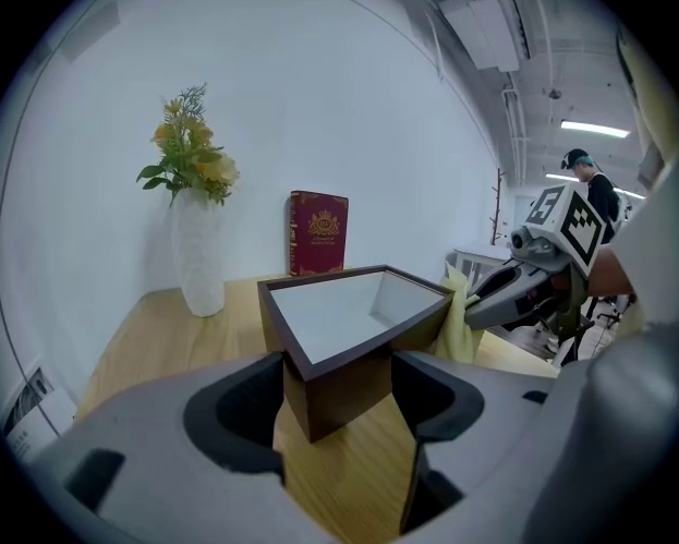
The distance separating the cloth at 460,321 and the surface at 217,260 is roughly 13.7 in.
The distance from the camera to the cloth at 460,321 is 6.0 in.
From the look of it, the surface at 431,152 is 26.5 in from the camera.
Between the surface at 362,261 and the surface at 301,293, the more distant from the lens is the surface at 362,261.
From the viewpoint of this photo, the surface at 458,141 is 32.8 in away.
